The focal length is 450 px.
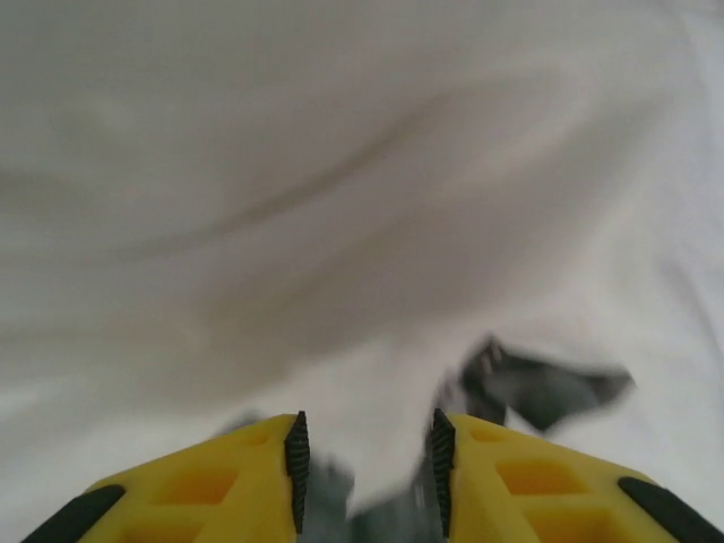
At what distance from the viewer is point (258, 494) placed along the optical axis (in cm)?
6.1

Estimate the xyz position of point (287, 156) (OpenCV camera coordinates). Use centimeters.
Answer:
(-1.8, -2.8, 11.0)

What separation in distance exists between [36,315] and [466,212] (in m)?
0.110

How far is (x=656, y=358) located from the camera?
0.140 m

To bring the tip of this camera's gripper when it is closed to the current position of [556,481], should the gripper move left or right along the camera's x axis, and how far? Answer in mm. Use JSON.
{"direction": "right", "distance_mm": 29}

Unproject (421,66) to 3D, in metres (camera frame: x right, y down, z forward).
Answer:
(0.015, -0.052, 0.112)

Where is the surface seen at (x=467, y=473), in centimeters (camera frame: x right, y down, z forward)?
(1.6, 3.0, 6.6)

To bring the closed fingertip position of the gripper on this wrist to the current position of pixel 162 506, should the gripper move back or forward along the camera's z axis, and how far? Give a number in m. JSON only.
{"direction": "back", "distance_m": 0.034}

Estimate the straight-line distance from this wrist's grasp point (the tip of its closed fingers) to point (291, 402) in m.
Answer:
0.033

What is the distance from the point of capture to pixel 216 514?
0.189 feet

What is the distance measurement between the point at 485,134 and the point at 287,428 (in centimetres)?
8.8

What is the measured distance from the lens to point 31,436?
0.356 ft

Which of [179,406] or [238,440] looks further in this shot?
[179,406]

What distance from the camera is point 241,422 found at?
0.386 feet

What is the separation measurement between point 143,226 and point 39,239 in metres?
0.023

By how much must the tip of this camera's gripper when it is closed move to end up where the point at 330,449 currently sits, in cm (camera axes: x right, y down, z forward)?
(-1.0, 1.5, 3.0)

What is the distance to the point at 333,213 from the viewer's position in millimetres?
114

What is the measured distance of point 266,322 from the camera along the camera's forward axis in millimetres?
115

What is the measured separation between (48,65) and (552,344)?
0.480 feet

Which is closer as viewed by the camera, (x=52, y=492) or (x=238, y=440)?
(x=238, y=440)

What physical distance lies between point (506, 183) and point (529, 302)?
0.115ft

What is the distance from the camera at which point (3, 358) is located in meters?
0.105

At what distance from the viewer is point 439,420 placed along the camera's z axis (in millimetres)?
91

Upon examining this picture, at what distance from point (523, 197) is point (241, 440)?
0.094 meters
